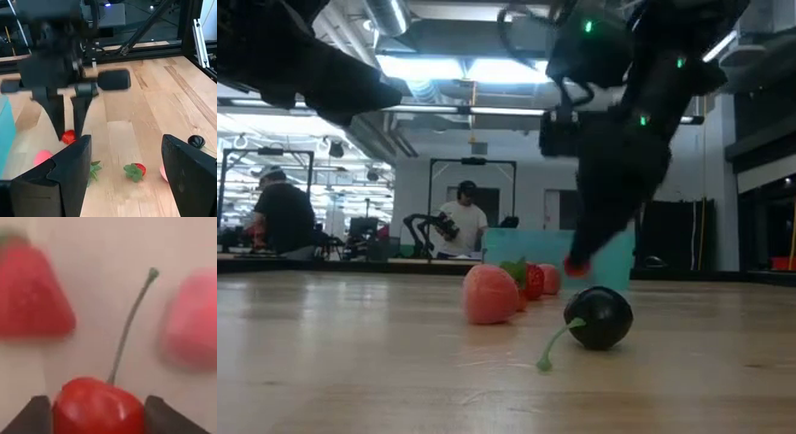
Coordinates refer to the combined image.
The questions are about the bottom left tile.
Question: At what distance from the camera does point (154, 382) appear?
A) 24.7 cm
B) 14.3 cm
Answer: B

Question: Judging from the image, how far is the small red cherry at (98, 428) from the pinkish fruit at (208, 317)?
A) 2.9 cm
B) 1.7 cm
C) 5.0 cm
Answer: C

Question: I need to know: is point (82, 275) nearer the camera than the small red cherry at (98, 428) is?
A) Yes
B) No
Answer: B

